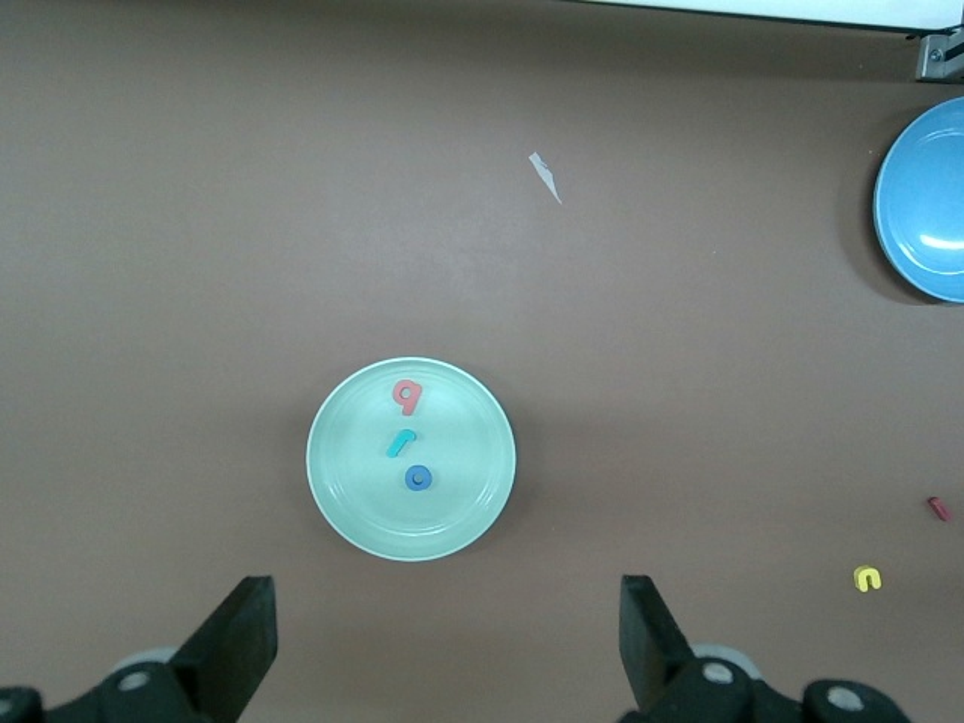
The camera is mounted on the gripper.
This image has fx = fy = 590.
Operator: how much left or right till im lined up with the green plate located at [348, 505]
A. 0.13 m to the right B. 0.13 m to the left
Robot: B
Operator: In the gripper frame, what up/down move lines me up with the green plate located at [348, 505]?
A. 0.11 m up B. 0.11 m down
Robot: B
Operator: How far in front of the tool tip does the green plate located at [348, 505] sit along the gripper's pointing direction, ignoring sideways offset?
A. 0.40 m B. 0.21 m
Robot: A
